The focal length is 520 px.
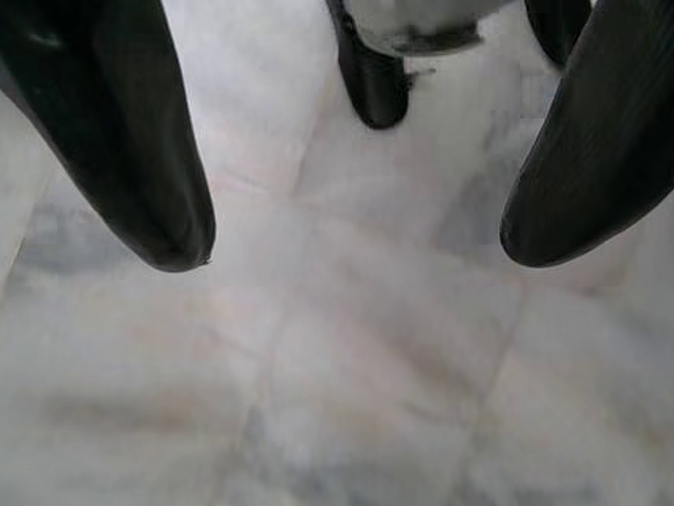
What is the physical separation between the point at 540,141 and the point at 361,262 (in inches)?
21.51

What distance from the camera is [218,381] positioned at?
632 mm

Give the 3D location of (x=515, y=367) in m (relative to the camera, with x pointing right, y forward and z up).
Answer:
(0.225, 0.650, -0.145)

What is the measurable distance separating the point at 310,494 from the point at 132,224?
2.107ft

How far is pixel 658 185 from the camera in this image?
74 millimetres

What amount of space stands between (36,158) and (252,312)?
30.4cm

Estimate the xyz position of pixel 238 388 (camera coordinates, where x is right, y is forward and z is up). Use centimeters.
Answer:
(-12.0, 63.4, -16.5)

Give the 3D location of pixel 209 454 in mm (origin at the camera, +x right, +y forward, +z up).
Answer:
(-156, 635, -246)

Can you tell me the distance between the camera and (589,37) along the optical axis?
0.256 feet

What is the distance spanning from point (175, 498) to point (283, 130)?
0.47 meters

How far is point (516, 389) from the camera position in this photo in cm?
65.2

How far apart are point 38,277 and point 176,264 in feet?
2.00

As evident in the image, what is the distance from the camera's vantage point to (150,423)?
62.9 cm

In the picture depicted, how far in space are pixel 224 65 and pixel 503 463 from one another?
23.48 inches

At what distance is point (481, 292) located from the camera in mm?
643

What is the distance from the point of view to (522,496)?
0.66 meters

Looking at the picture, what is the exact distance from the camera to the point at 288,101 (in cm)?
62.0

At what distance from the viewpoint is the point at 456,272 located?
641mm
